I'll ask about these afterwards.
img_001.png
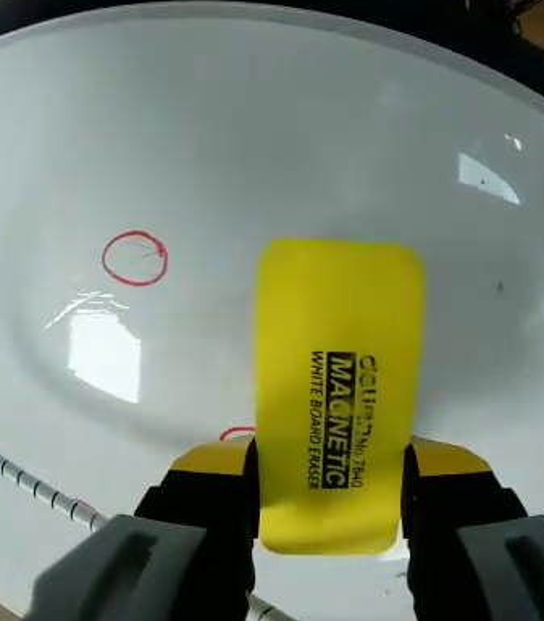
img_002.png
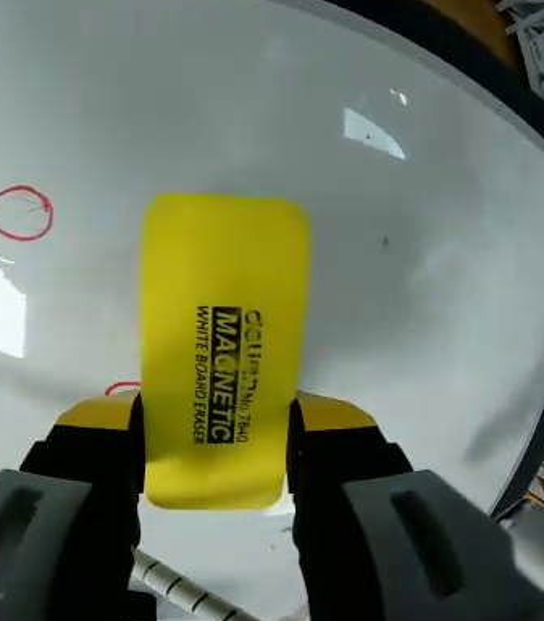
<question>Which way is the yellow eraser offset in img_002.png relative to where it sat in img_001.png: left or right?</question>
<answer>left</answer>
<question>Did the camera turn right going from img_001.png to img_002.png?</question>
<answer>yes</answer>
